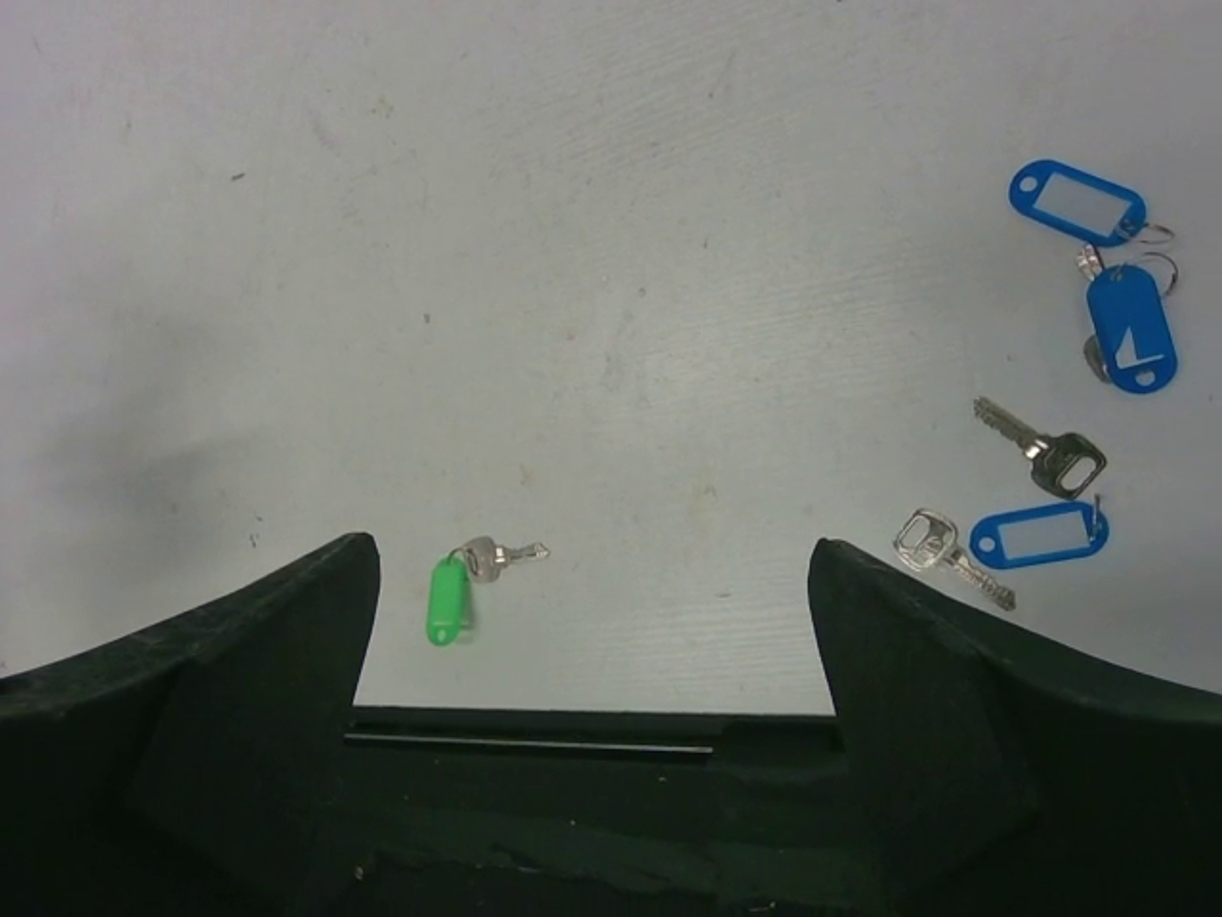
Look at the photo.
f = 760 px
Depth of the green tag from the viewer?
The green tag sits about 16.3 inches away.
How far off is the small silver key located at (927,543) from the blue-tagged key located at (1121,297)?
Just about 4.6 inches.
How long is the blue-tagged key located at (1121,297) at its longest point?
I'd say 1.9 inches.
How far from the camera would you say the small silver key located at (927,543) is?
Around 12.4 inches.
